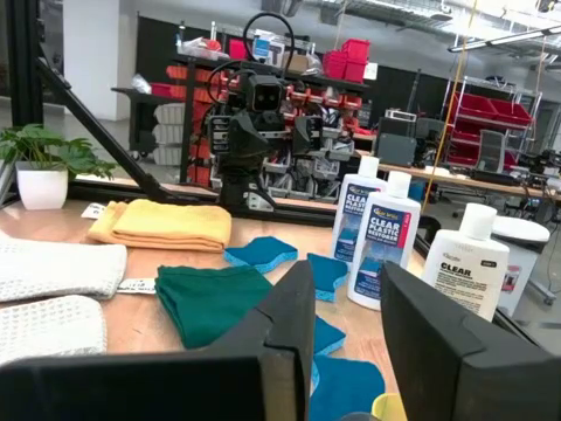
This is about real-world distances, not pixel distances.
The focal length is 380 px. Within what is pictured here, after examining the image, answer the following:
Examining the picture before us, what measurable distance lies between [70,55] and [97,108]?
608 millimetres

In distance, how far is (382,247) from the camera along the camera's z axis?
1.532 feet

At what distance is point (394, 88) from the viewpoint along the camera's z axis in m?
4.877

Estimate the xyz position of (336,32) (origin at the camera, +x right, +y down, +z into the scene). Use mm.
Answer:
(725, -2306, 4864)

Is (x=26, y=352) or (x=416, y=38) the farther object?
(x=416, y=38)

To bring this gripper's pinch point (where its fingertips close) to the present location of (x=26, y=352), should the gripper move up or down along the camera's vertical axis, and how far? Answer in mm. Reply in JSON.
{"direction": "down", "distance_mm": 93}

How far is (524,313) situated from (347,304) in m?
2.450

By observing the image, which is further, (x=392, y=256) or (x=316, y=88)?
(x=316, y=88)

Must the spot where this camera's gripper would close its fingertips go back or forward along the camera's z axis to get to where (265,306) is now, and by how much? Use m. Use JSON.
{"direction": "back", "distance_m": 0.032}

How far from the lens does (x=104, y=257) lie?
48.9 centimetres

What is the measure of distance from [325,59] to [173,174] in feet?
4.481

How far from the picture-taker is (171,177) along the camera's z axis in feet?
9.385

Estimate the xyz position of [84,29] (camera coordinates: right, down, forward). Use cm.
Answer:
(-217.7, -202.0, 443.7)

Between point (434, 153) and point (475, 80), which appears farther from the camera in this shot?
point (475, 80)

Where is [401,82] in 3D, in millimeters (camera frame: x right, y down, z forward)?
(1593, -1681, 4860)

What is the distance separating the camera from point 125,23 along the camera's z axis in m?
4.516

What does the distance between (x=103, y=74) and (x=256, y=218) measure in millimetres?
4575

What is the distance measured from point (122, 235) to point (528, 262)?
2.164m

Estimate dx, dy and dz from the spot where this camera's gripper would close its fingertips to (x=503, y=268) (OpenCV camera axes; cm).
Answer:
(18.3, 3.3, 22.0)

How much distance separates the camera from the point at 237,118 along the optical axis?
0.558m

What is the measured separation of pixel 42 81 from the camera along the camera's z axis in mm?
676

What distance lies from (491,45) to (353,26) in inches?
72.62

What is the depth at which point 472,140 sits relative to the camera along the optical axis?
439.2 cm

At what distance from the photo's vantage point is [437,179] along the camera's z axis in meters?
2.311

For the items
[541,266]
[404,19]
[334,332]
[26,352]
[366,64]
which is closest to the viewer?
[26,352]

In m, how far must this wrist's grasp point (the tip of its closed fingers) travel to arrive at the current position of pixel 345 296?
0.420

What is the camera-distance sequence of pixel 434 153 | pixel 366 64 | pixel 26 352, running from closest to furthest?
pixel 26 352
pixel 366 64
pixel 434 153
